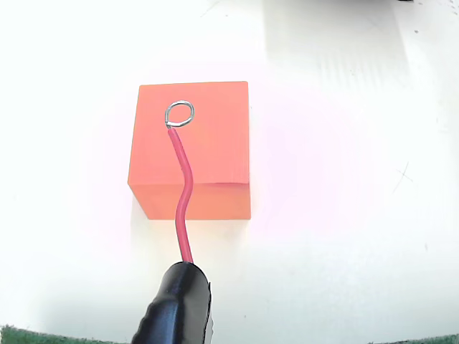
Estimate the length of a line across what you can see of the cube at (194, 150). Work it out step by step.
Real size ≈ 5.2 cm
Edges: (131, 152), (249, 150)
Apparent size = sqrt((249 - 131)^2 + (152 - 150)^2) = 118 px
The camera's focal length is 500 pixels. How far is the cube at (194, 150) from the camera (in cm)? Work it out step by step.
Depth = focal length * real size / apparent size = 500 * 5.2 / 118 = 22.0 cm
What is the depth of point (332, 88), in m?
0.284
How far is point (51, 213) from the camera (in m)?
0.258
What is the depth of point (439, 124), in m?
0.270
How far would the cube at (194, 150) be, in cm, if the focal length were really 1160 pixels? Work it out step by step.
Depth = focal length * real size / apparent size = 1160 * 5.2 / 118 = 51.1 cm
